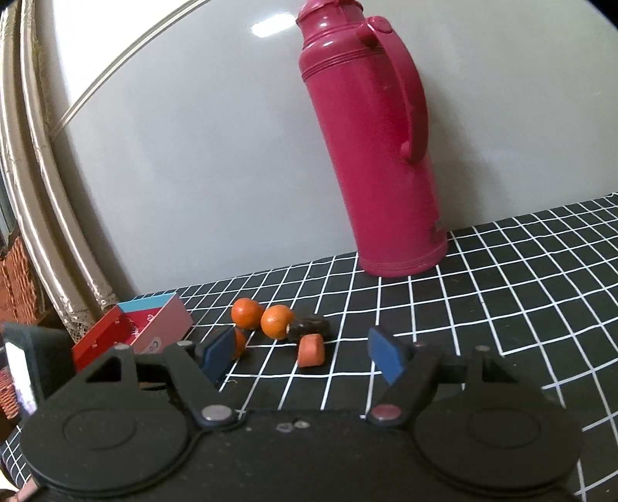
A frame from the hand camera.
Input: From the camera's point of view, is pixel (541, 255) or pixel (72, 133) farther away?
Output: Pixel (72, 133).
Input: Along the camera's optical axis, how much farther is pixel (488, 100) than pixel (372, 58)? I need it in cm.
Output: About 7.1cm.
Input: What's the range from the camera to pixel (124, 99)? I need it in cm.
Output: About 46.6cm.
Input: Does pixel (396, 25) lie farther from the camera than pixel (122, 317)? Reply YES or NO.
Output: NO.
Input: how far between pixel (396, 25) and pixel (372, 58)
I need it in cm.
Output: About 16.3cm.
